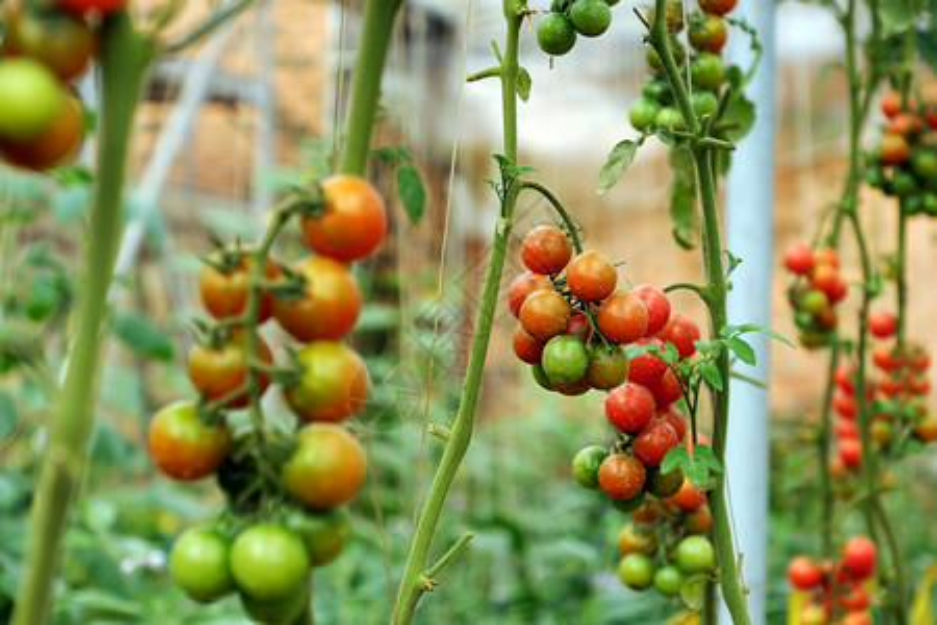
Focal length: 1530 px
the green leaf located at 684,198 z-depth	104.8 centimeters
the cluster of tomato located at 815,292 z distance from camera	136.8 centimeters
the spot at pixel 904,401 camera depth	151.4 centimeters
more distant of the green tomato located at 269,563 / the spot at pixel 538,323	the spot at pixel 538,323
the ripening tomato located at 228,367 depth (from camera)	55.1 centimeters
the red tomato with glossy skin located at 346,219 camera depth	55.2 centimeters
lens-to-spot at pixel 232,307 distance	56.1 centimeters
